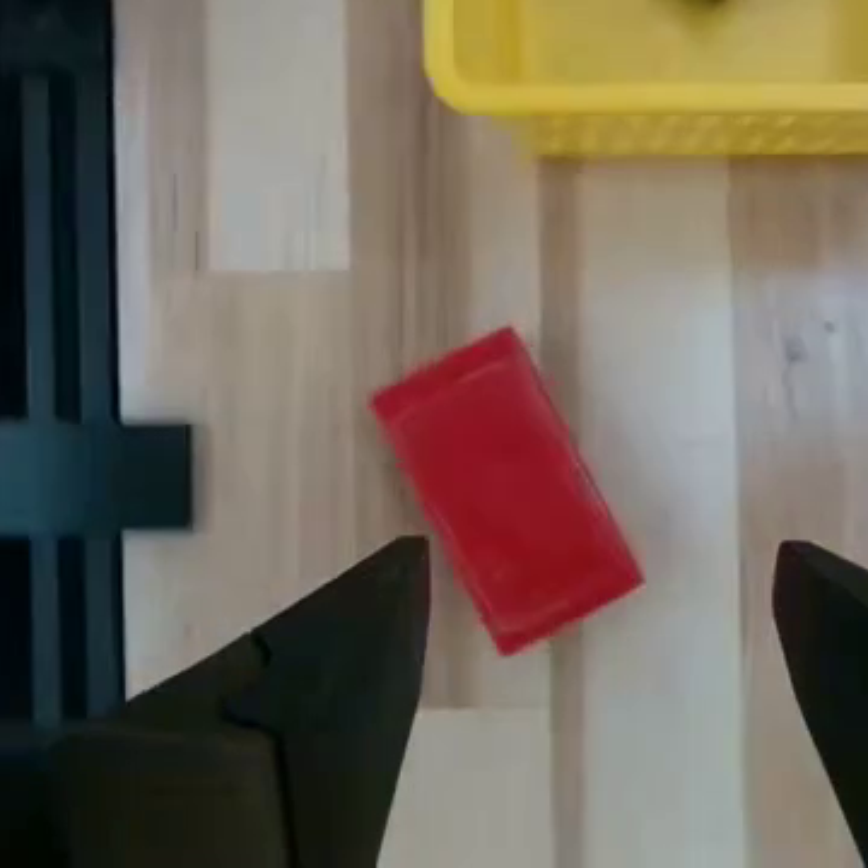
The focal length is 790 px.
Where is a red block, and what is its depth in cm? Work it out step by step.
Position in the image: (507, 490)
Edges: (437, 360), (573, 621)
Apparent span = sqrt((573 - 437)^2 + (621 - 360)^2) = 294 px
Real span ≈ 6.2 cm
Distance from the camera = focal length * real span / apparent span = 790 * 6.2 / 294 = 16.7 cm
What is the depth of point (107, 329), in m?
0.18
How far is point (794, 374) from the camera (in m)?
0.18
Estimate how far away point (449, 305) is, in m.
0.18
